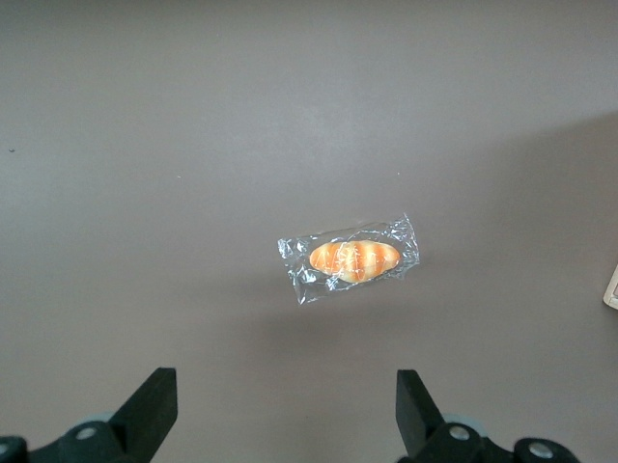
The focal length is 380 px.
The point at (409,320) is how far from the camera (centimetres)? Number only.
57.2
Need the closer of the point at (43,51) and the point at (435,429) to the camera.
point at (435,429)
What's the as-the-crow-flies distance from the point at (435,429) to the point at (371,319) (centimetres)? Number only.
47.2
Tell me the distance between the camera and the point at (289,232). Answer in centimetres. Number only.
56.0
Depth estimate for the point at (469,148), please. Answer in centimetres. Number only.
54.5
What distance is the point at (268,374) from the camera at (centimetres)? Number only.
58.8
